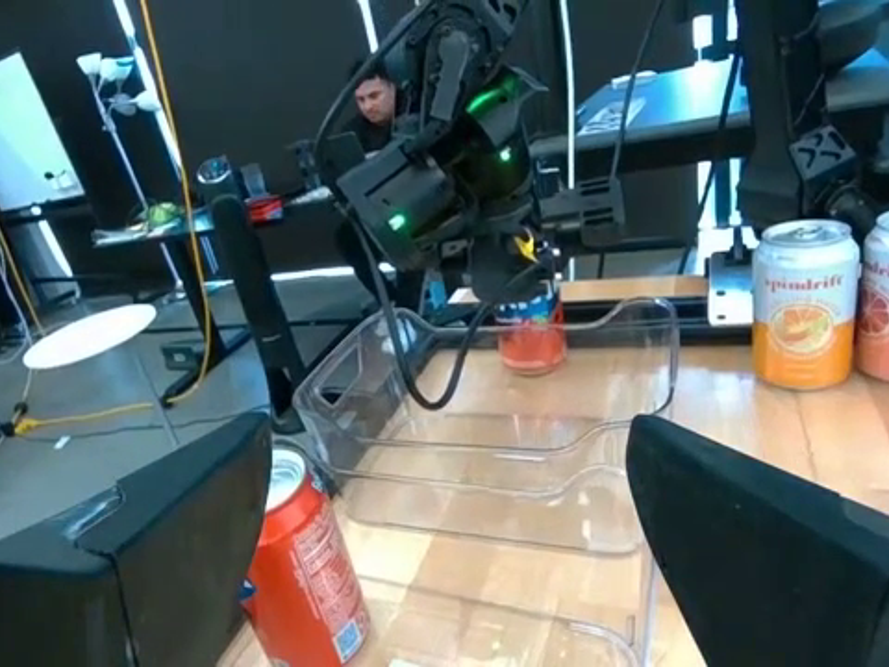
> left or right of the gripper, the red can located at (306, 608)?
Left
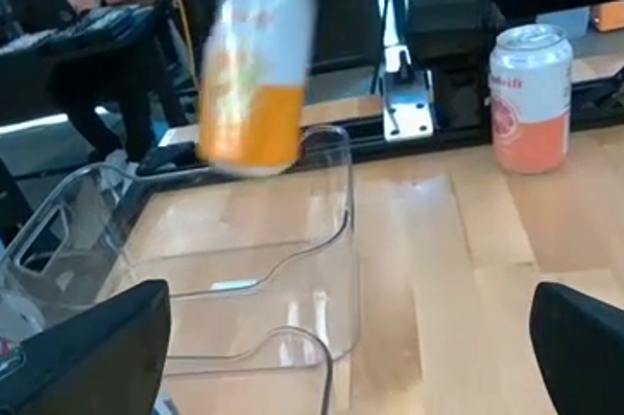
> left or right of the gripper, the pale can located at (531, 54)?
Right
